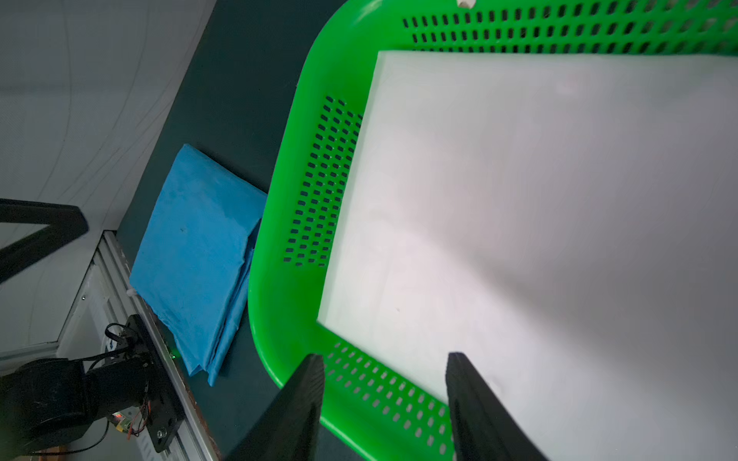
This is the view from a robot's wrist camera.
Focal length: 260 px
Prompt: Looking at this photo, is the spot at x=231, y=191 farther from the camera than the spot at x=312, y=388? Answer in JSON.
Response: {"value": true}

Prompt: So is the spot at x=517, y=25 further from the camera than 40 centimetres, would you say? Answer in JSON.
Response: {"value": false}

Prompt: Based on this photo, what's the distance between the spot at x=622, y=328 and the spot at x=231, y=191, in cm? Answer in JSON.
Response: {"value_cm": 38.8}

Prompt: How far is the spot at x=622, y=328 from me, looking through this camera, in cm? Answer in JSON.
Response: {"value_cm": 12.8}

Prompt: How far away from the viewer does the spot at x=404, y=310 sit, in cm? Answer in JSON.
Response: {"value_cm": 17.5}

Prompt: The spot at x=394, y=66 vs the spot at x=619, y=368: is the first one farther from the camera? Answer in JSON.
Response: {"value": true}

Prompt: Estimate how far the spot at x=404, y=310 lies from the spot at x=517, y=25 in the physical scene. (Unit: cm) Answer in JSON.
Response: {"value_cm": 18.0}

